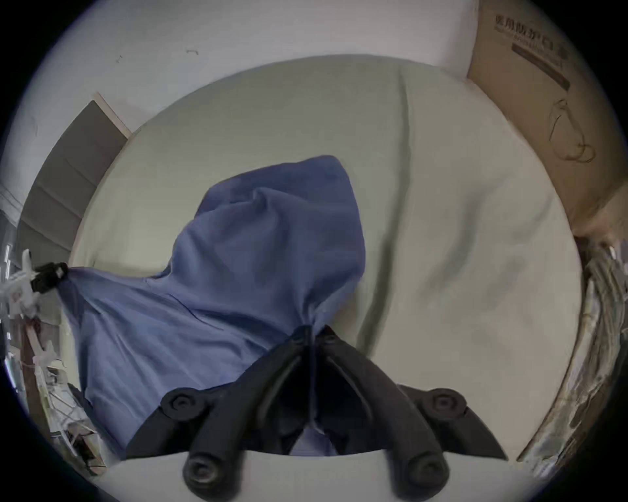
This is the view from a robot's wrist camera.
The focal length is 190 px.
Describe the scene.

A wrist or gripper camera looks down through a fisheye lens at a pale, cloth-covered surface with a crumpled blue fabric on it. Dark gripper jaws at the bottom hold part of the fabric, and another dark gripper tip holds it at the left. A cardboard box stands at the upper right, and a grey panel is at the left.

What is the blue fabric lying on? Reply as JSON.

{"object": "blue fabric", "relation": "on", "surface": "pale cloth-covered surface"}

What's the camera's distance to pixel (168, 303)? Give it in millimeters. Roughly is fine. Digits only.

170

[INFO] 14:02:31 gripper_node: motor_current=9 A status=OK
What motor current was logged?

The logged motor current was 9 A.

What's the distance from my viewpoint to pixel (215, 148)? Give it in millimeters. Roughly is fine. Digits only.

232

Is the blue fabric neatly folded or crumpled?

The blue fabric is crumpled.

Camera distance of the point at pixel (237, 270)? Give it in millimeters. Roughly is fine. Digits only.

159

